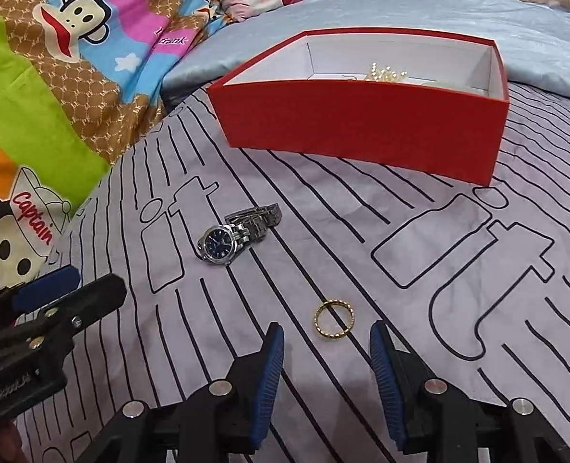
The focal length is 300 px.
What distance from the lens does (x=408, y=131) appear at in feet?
0.562

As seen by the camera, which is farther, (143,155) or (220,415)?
(143,155)

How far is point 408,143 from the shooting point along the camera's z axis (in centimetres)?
17.9

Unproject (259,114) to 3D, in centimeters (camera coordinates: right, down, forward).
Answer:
(-2.3, -9.4, 22.7)

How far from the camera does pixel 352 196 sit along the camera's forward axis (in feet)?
0.622

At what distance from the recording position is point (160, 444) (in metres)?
0.062

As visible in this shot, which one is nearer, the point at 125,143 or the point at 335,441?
the point at 335,441

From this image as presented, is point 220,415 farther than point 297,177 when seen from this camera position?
No

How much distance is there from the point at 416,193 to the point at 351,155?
0.060m

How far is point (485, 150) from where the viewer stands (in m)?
0.149

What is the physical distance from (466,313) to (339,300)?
0.066 metres

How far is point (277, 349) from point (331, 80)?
0.158 meters

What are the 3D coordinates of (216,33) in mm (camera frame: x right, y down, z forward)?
(-213, -565, 699)

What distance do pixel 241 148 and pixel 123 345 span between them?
0.638ft

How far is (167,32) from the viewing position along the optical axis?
1.934 feet

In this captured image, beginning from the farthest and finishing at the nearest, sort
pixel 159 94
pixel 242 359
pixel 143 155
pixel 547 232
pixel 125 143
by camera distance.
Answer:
pixel 159 94 > pixel 125 143 > pixel 143 155 > pixel 547 232 > pixel 242 359

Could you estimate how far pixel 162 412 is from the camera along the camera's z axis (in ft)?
0.230

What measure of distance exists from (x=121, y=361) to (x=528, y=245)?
262mm

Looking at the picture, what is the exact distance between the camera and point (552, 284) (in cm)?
10.9

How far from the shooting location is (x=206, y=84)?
46.3cm

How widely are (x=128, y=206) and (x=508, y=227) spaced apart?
31.5cm

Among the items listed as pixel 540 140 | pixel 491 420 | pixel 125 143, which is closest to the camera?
pixel 491 420

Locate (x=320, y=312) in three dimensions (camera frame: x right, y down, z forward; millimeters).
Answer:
(17, 41, 147)
